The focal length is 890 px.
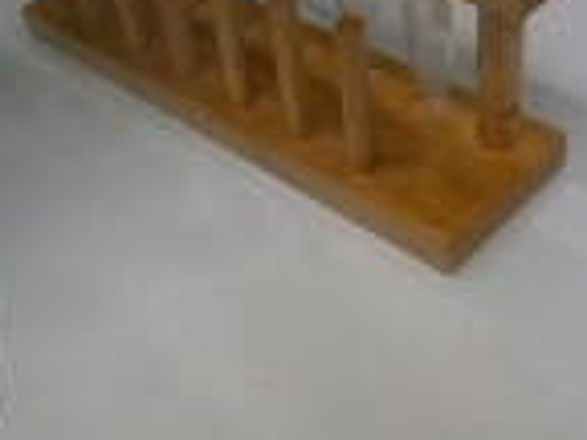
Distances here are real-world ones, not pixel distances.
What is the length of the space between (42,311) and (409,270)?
0.119m

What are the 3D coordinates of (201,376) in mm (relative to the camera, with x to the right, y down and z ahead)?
(-27, 46, 263)

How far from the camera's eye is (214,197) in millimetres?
320

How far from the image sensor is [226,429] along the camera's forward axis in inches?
9.82

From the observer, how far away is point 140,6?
1.170ft

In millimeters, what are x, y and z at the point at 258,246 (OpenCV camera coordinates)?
(-11, 9, 300)

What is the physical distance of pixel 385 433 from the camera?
242 millimetres

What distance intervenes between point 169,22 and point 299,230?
0.096 metres

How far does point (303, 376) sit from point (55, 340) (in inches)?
3.16

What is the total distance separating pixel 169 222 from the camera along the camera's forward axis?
12.34 inches

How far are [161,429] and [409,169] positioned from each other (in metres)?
0.116

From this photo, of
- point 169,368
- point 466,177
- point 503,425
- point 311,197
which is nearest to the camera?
point 503,425

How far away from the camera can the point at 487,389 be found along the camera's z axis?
249 mm

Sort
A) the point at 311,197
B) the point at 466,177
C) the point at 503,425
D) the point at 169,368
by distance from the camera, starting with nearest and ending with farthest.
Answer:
the point at 503,425
the point at 169,368
the point at 466,177
the point at 311,197

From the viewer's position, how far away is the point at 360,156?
0.292 meters

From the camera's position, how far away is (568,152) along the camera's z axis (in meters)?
0.316

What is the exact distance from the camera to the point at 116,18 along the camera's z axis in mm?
382

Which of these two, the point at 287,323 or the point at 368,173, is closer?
the point at 287,323

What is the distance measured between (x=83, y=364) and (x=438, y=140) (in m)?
0.138

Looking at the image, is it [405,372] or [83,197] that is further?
[83,197]

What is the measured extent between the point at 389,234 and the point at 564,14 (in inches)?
6.11

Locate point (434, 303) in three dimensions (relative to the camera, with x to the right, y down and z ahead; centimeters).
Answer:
(4.4, 2.6, 27.3)
